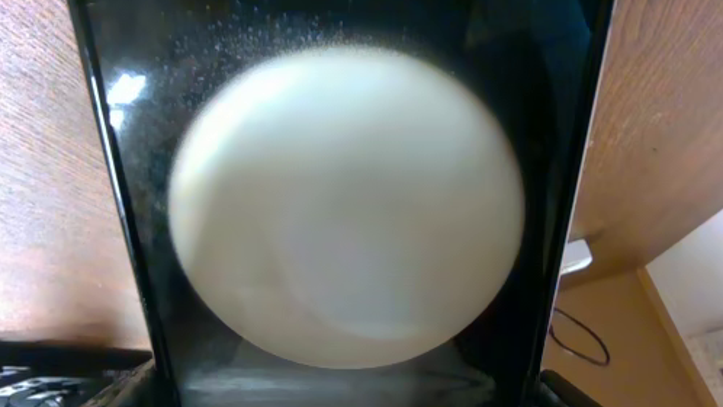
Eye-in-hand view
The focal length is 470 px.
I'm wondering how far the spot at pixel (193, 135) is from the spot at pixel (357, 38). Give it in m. 0.03 metres
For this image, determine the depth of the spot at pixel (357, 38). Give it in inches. 3 inches
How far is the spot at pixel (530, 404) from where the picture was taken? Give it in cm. 9 centimetres
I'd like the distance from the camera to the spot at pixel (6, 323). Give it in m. 0.36 metres
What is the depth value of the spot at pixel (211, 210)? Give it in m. 0.08 metres
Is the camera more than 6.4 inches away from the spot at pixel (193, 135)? nope
